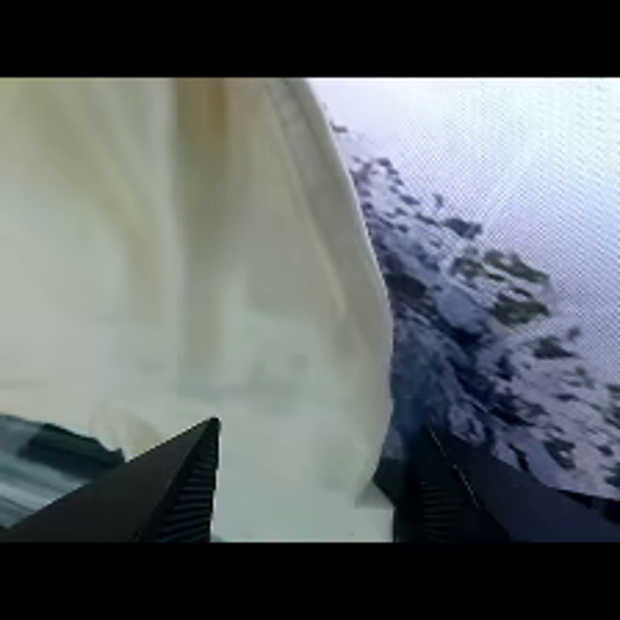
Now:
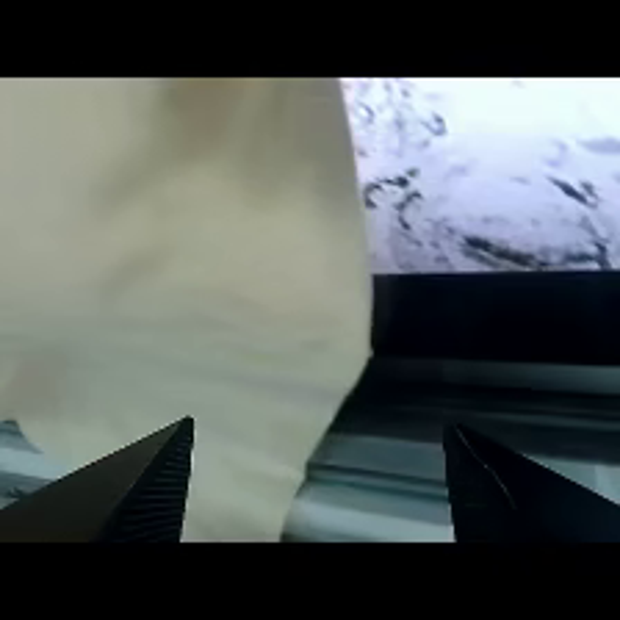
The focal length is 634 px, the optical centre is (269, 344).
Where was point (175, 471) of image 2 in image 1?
on the gripper
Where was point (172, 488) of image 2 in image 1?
on the gripper
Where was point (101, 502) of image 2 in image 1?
on the gripper
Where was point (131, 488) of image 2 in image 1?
on the gripper
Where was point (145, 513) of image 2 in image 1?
on the gripper
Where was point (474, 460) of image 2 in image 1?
on the gripper
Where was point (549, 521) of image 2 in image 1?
on the gripper
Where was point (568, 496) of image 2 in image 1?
on the gripper
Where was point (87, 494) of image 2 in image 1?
on the gripper
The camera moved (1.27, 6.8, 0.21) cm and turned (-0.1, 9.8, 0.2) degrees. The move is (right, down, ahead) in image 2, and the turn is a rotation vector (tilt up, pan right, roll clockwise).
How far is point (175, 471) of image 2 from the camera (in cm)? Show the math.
Match in image 1: it moves with the camera, so can't triangulate
Depth ≈ 15.3 cm
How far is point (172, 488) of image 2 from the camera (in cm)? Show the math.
Match in image 1: it moves with the camera, so can't triangulate
Depth ≈ 15.3 cm
